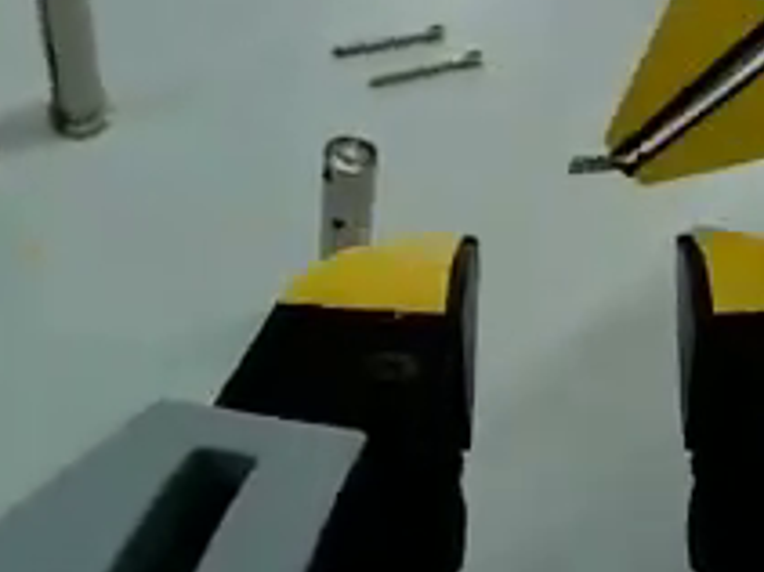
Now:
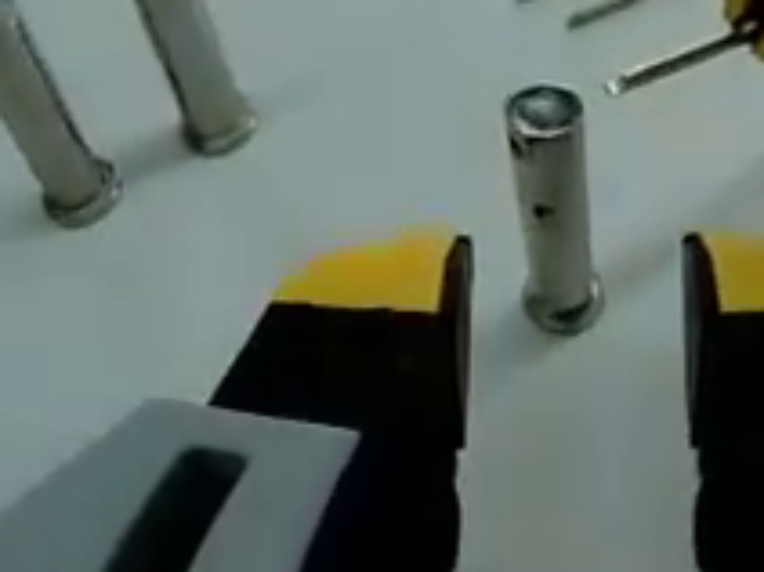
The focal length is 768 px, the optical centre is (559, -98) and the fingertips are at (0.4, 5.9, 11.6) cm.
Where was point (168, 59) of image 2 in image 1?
[52, 48]
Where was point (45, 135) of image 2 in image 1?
out of view
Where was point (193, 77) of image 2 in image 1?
[72, 69]
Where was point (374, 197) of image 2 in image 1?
[215, 203]
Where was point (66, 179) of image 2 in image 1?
out of view
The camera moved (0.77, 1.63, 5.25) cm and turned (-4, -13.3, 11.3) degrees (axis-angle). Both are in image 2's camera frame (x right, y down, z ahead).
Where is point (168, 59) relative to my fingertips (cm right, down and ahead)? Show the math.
Match in image 1: (52, 48)
Lens distortion: too large to triangulate
Depth ≈ 18.8 cm
Right of the camera ≈ -10.7 cm
Down from the camera ≈ 4.3 cm
From the fingertips = (right, down, depth) - fingertips = (-10.7, 4.3, 18.8) - (0.4, 5.9, 11.6) = (-11.1, -1.6, 7.2) cm
Between the fingers? no
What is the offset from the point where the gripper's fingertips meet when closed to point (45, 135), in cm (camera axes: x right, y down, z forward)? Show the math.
Match in image 1: out of view, so can't triangulate
Depth ≈ 16.2 cm
Right of the camera ≈ -13.5 cm
Down from the camera ≈ 6.2 cm
From the fingertips = (right, down, depth) - fingertips = (-13.5, 6.2, 16.2) - (0.4, 5.9, 11.6) = (-13.9, 0.3, 4.6) cm
Between the fingers? no
